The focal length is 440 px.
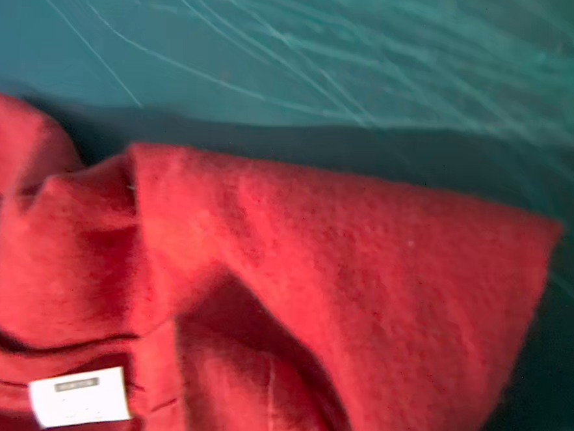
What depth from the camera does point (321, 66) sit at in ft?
0.35

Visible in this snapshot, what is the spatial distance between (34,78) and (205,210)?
4.55 inches

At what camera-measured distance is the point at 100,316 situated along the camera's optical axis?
131 millimetres

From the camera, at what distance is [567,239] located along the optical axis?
0.251ft

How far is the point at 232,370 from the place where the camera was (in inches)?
3.98

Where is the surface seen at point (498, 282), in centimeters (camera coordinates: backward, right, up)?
(-7.2, 3.8, -1.1)

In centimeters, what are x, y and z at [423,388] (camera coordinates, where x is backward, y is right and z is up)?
(-7.5, 2.5, -3.0)

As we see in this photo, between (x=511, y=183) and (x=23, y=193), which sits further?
(x=23, y=193)

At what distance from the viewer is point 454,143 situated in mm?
89

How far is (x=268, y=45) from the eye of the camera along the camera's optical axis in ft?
0.38

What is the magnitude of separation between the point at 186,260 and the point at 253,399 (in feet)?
0.11

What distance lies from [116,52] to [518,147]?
0.404 feet

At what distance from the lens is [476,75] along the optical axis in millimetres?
86

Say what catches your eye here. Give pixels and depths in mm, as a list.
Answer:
- white neck label [80, 398]: 136 mm
- dark red t-shirt [292, 273]: 89 mm

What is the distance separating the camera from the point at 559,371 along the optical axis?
7.8cm

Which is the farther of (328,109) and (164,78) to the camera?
(164,78)

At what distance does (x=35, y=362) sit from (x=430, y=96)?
12.8cm

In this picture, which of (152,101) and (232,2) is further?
(152,101)
